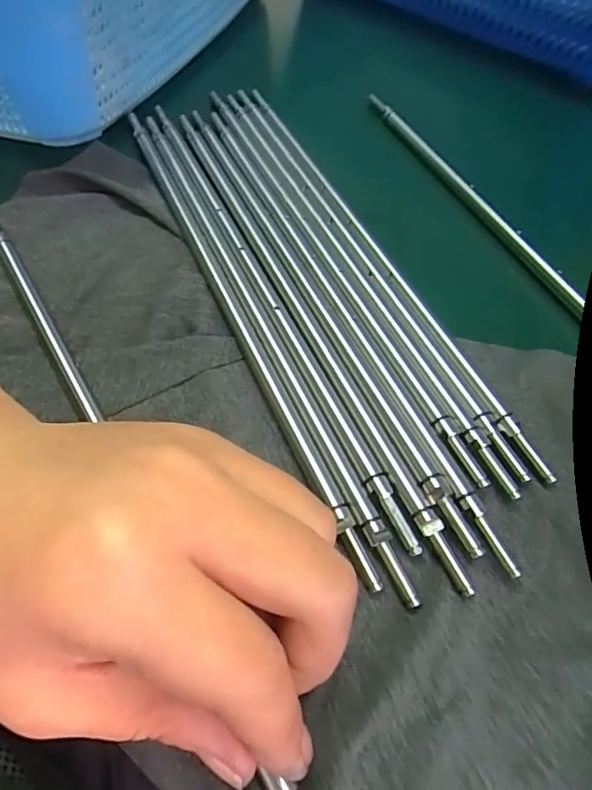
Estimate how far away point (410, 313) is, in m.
0.233
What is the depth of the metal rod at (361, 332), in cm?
22.1
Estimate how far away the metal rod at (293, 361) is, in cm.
21.4
